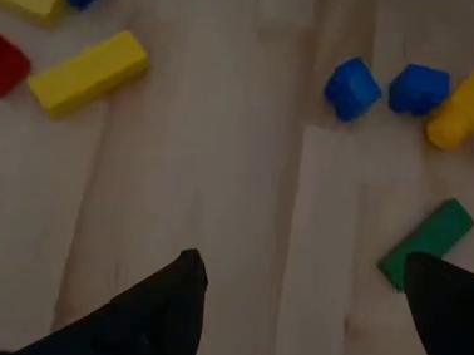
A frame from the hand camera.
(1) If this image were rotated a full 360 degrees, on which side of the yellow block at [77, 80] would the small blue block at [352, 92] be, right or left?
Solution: Right.
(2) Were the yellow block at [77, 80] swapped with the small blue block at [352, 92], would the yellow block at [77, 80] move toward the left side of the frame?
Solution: No.
